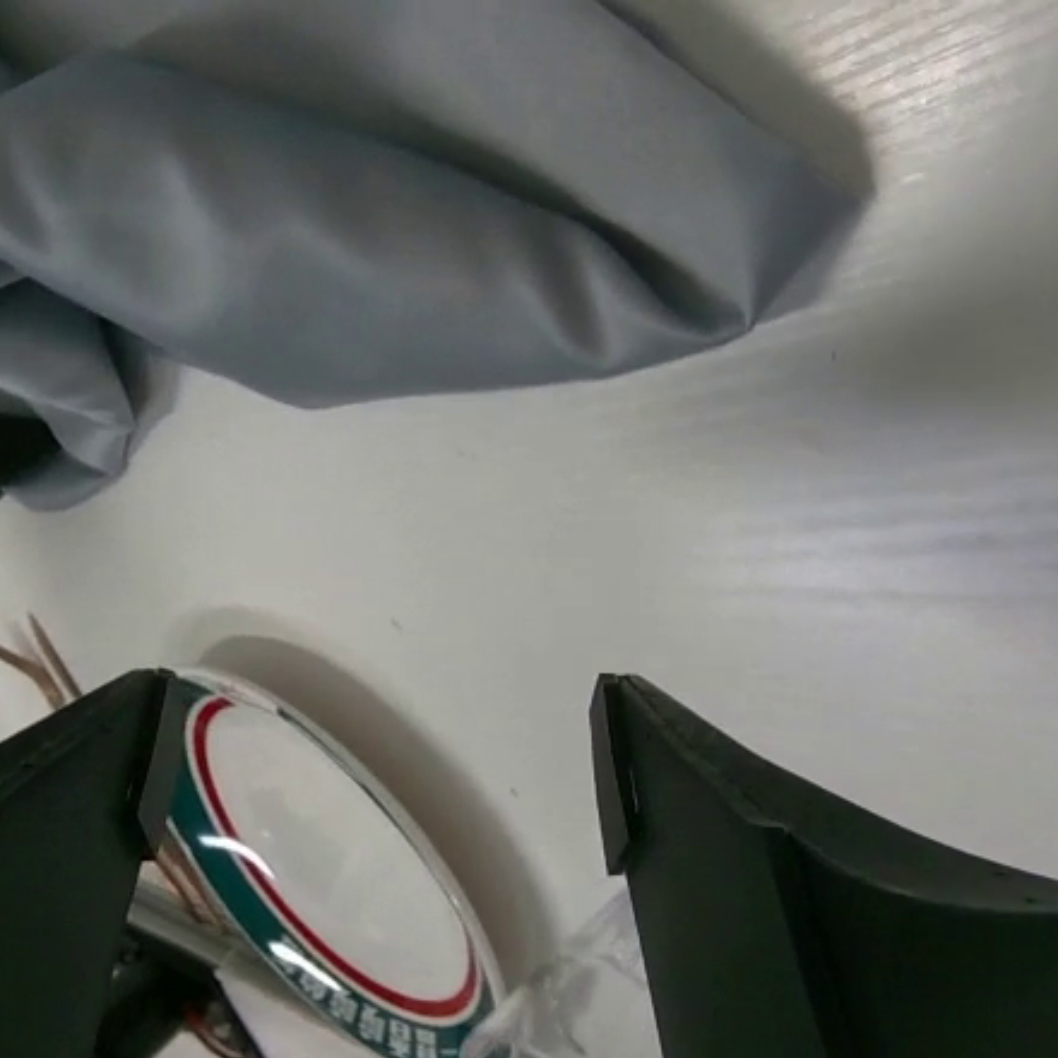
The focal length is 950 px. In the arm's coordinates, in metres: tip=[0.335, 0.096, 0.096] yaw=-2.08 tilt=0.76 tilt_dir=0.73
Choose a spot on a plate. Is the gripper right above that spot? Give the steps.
Plate: pixel (316, 864)
Where the gripper would land: (655, 487)
Error right in the image ≈ -0.122 m
Error up in the image ≈ -0.237 m
Image right, in the arm's axes = (cos(yaw), sin(yaw)) = (cos(-2.08), sin(-2.08)) = (-0.487, -0.873)
Image up, in the arm's axes = (-sin(yaw), cos(yaw)) = (0.873, -0.487)
Move = error right · image right + error up · image up = -0.122 · (-0.487, -0.873) + (-0.237) · (0.873, -0.487) = (-0.147, 0.222) m
Target = tip + move = (0.335, 0.096) + (-0.147, 0.222) = (0.188, 0.318) m
Length of the move = √((-0.147)² + 0.222²) = 0.266 m
Lined up (within 0.02 m)? 0.266 ≥ 0.02, so no
